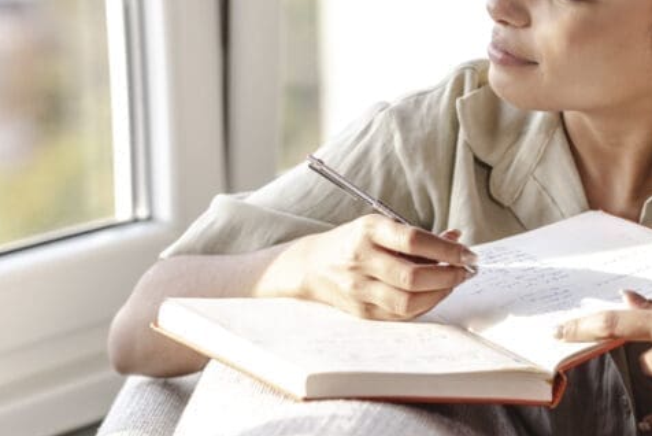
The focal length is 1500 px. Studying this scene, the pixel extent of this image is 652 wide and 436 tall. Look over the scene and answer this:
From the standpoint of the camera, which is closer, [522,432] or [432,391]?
[432,391]

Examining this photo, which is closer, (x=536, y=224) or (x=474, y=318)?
(x=474, y=318)

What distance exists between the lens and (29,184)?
189 centimetres

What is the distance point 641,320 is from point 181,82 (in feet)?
3.21

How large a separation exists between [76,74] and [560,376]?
1015mm

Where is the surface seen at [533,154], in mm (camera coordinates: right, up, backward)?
(201, 61, -1443)

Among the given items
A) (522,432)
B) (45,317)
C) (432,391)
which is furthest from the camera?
(45,317)

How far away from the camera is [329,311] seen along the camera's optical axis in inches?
47.2

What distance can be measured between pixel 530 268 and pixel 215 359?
26 cm

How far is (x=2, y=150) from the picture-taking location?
1.83 m

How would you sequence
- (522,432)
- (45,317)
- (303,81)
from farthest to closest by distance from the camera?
(303,81)
(45,317)
(522,432)

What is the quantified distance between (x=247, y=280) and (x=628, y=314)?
0.39 m

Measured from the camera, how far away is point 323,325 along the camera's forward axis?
1.15 m

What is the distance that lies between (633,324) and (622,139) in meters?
0.41

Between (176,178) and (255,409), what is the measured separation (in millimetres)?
951

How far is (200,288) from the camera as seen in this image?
4.55ft

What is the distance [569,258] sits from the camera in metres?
1.22

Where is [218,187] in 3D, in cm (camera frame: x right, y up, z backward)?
(-14, 4, -203)

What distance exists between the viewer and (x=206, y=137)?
1.99 metres

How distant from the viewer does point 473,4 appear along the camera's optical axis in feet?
7.69

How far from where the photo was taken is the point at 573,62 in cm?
136

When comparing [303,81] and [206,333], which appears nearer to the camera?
[206,333]

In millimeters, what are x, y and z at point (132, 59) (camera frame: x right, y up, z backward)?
(-250, 205, -1949)
